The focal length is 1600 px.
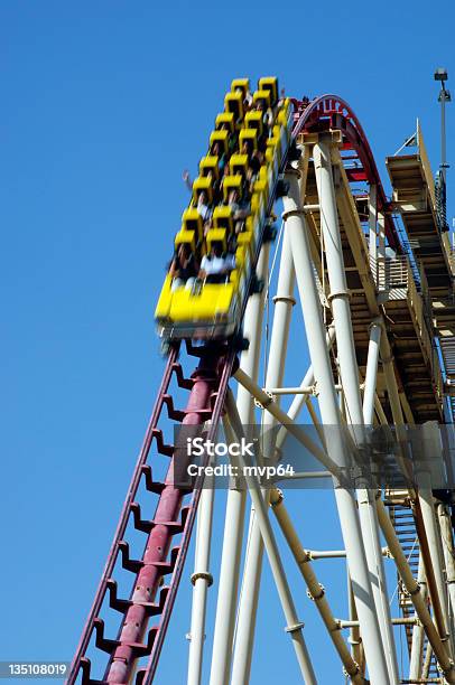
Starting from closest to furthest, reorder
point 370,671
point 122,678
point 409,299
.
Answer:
1. point 122,678
2. point 370,671
3. point 409,299

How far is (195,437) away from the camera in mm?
19328

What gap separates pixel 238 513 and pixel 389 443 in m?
8.10

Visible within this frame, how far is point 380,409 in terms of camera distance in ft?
96.6

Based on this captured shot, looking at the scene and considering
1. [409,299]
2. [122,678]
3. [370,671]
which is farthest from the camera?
[409,299]

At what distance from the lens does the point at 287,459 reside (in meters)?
23.3

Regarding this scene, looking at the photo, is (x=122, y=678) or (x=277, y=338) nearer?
(x=122, y=678)

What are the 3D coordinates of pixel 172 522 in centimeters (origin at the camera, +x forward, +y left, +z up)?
(1848, 64, -208)

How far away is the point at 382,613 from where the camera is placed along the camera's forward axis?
77.6 feet

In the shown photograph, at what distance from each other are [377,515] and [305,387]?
2.49 m

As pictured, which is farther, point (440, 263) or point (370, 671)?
point (440, 263)

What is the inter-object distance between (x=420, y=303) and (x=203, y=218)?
9932 millimetres

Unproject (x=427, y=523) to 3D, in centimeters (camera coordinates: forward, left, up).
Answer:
(3006, -377, -341)

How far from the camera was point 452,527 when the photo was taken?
34.6 metres

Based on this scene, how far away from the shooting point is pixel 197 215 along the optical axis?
2069 centimetres

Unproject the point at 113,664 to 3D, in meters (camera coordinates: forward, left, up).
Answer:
(16.97, 1.21, -3.42)

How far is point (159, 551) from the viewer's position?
18.2m

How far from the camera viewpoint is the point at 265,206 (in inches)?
860

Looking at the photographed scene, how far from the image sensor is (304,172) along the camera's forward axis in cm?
2453

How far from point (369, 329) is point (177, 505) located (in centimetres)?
1044

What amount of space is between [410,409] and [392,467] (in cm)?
347

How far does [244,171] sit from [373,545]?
242 inches
